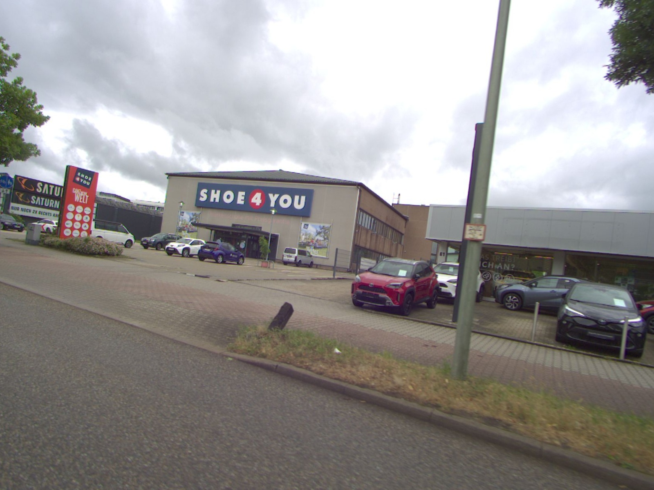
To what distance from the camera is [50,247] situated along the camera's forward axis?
69.3 ft

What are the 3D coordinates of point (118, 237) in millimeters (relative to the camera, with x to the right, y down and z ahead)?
(-17501, -655, 33464)

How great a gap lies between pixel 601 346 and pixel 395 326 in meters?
4.68

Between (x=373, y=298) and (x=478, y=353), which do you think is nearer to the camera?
(x=478, y=353)

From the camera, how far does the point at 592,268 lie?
87.8 feet

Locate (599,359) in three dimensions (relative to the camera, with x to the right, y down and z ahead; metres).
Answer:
(5.87, 2.38, 8.78)

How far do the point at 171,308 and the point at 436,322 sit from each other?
7.02m

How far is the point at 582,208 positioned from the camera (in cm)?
1558

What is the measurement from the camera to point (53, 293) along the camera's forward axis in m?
8.57

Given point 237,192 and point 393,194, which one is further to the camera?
point 393,194

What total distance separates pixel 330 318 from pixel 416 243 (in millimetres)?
62062

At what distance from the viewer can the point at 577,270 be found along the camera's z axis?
2725 cm

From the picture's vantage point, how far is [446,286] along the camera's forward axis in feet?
50.8

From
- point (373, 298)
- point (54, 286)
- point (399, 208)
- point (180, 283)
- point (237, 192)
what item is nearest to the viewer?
point (54, 286)

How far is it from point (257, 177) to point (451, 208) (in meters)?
39.0

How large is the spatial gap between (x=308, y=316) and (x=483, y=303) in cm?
1092

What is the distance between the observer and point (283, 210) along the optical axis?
166 feet

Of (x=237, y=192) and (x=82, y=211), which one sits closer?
(x=82, y=211)

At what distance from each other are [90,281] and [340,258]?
3743cm

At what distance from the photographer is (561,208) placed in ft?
52.2

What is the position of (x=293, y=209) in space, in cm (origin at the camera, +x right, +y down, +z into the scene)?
(-417, -420, 5015)

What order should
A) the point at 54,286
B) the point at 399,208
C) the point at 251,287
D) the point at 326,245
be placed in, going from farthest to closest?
the point at 399,208 → the point at 326,245 → the point at 251,287 → the point at 54,286

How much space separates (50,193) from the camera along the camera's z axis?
172 feet
